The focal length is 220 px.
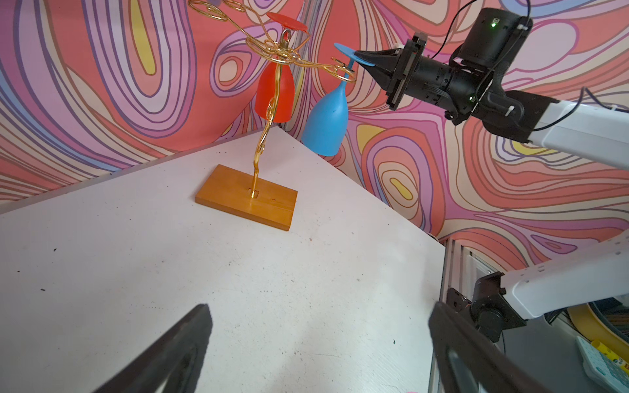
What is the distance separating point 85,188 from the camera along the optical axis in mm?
420

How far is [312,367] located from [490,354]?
0.356m

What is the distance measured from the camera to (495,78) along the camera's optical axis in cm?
31.1

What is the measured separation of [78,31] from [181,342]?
1.673 feet

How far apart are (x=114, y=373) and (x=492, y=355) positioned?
0.401 metres

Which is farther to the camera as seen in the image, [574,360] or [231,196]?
[574,360]

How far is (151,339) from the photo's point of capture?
305 millimetres

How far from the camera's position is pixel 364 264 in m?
0.523

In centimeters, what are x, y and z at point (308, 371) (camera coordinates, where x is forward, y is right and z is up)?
(34.1, -1.3, -25.8)

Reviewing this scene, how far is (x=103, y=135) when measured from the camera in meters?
0.439

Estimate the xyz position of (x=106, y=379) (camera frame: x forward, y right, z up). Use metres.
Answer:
(0.267, -0.256, -0.211)

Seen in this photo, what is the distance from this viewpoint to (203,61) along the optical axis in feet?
1.726

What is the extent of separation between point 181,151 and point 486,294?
0.760 metres

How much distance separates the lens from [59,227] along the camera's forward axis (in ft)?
1.184

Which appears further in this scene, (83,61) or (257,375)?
(83,61)

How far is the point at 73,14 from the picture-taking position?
332mm

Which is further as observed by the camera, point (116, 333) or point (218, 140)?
point (218, 140)
